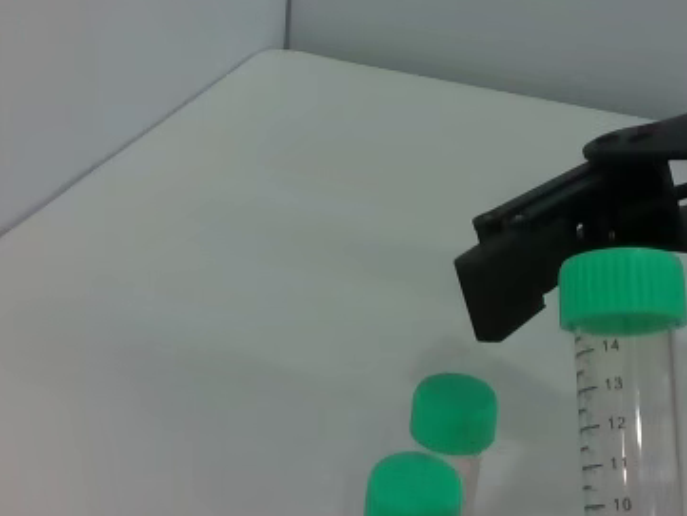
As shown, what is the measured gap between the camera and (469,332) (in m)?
0.520

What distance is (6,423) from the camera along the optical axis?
1.429ft

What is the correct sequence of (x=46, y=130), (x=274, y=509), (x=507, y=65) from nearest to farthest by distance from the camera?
(x=274, y=509) → (x=46, y=130) → (x=507, y=65)

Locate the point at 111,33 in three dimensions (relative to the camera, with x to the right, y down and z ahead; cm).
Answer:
(-12.0, -11.7, 60.7)

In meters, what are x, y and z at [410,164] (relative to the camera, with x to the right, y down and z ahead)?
(0.039, -0.055, 0.675)

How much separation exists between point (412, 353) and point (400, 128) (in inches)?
9.94

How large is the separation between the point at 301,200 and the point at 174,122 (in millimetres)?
119

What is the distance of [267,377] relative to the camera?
475 millimetres

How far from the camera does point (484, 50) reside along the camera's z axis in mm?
804

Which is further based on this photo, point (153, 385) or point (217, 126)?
point (217, 126)

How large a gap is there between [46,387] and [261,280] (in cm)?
12.3

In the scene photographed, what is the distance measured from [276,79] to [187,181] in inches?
6.82

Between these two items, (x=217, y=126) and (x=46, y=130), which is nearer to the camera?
(x=46, y=130)

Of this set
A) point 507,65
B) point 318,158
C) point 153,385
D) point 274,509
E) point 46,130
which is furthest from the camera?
point 507,65

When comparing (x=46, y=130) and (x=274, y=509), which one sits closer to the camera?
(x=274, y=509)

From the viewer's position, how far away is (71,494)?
405mm

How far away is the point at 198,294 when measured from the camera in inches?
20.80

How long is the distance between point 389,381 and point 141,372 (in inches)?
3.99

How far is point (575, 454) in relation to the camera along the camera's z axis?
0.451m

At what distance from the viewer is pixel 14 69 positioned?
53.2 cm

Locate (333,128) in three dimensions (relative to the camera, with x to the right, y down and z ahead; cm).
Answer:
(-0.6, -8.0, 71.3)

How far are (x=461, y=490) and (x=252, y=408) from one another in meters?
0.220

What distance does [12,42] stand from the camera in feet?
1.722
